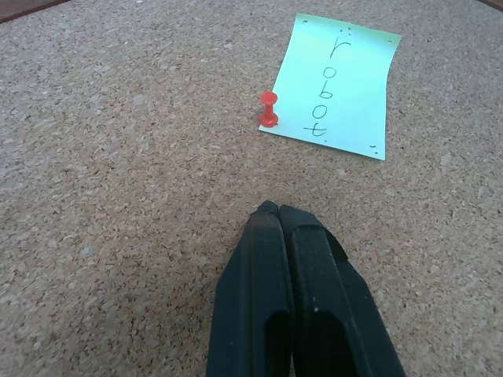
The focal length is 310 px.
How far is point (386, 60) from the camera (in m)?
0.158
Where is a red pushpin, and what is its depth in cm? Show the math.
Pixel: (269, 108)
Opposite edges: (268, 90), (268, 127)
Size in the image = 127 − 90 = 37 px
True size ≈ 1.5 cm
Distance from the camera = focal length × true size / size in the image = 310 × 1.5 / 37 = 12.6 cm
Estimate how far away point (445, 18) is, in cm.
18.5
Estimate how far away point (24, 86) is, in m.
0.127
